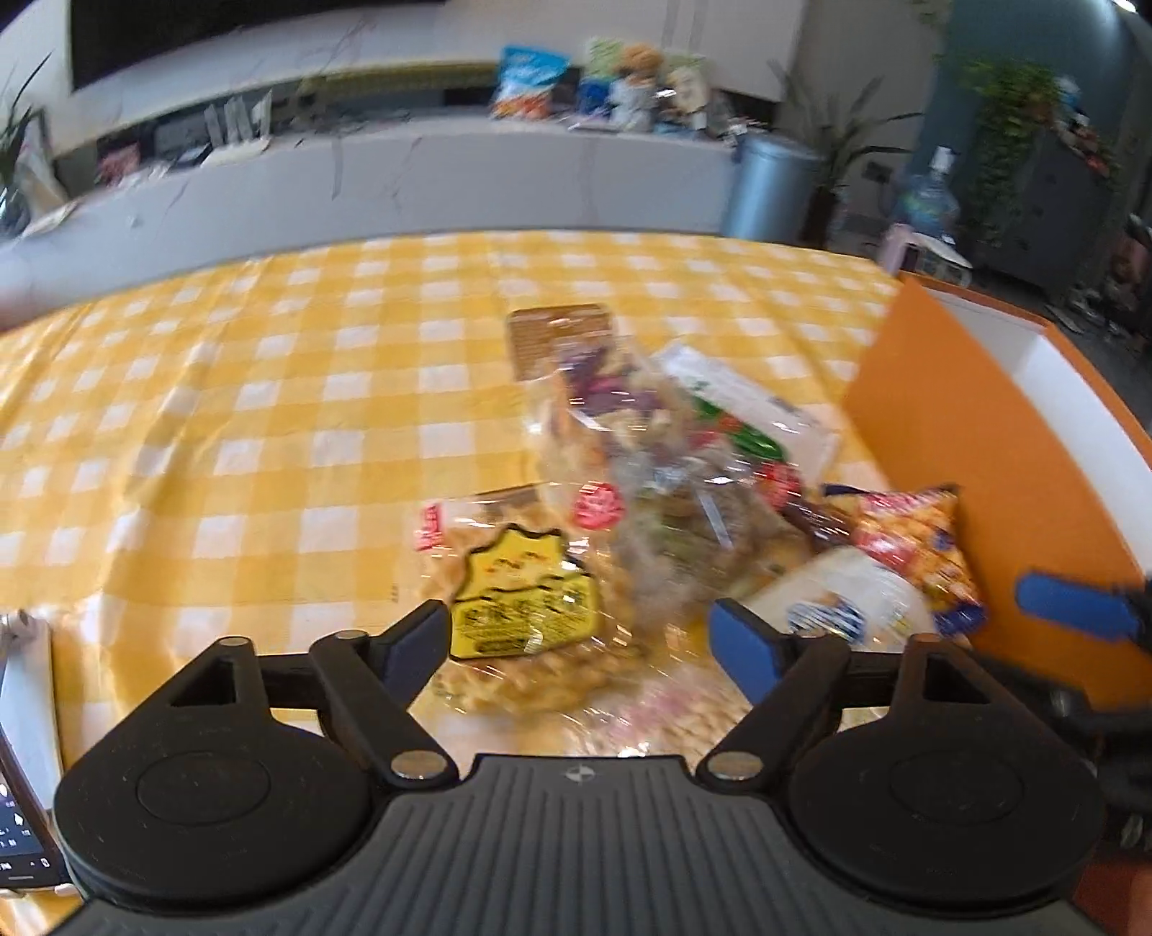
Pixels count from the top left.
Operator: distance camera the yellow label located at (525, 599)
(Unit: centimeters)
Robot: about 18.9 cm
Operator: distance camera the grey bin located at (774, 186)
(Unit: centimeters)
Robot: about 131.8 cm
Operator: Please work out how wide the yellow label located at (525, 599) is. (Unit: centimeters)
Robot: about 5.2 cm
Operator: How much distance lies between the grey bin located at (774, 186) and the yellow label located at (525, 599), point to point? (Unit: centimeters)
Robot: about 156.3 cm
